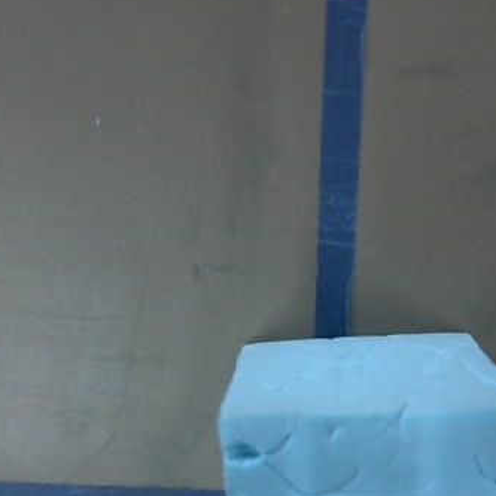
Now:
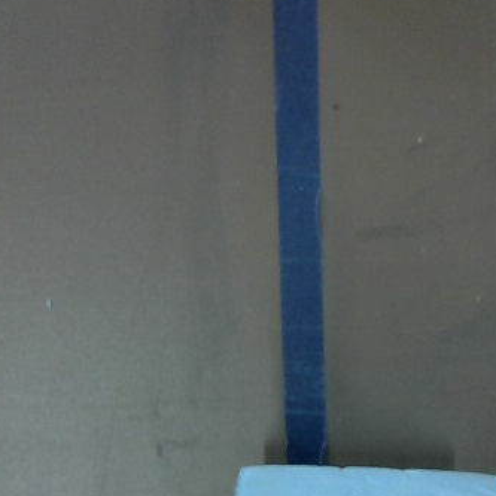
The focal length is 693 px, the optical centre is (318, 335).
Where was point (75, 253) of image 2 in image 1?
[126, 72]
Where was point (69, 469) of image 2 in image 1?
[110, 285]
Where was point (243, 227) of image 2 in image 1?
[290, 55]
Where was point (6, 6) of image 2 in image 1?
out of view
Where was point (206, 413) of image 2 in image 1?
[243, 238]
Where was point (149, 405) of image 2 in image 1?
[189, 228]
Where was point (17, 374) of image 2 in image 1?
[64, 189]
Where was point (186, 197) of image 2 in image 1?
[237, 21]
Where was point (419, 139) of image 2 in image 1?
out of view
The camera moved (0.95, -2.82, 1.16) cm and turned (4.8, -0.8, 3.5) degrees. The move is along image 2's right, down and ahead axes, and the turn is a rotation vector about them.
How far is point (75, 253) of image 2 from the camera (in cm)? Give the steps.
In image 1: (126, 72)
Lens distortion: small
Without the rotation = (126, 72) rotated by (-4.8, 0.8, -3.5) degrees = (128, 149)
Parallax in y = 149 − 253 = -104 px
Pixels from centre = 149 − 335 = -186 px
Depth = (focal length × move down − pixels from centre × move ahead) ÷ parallax = (693 × (-2.82) − (-186) × 1.16) ÷ (-104) = (-1954.26 − (-215.76)) ÷ (-104) = -1738.5 ÷ (-104) = 16.7 cm
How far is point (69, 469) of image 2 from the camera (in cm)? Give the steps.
In image 1: (110, 285)
Lens distortion: small
Without the rotation = (110, 285) rotated by (-4.8, 0.8, -3.5) degrees = (120, 356)
Parallax in y = 356 − 469 = -113 px
Pixels from centre = 356 − 335 = 21 px
Depth = (focal length × move down − pixels from centre × move ahead) ÷ parallax = (693 × (-2.82) − 21 × 1.16) ÷ (-113) = (-1954.26 − 24.36) ÷ (-113) = -1978.62 ÷ (-113) = 17.5 cm
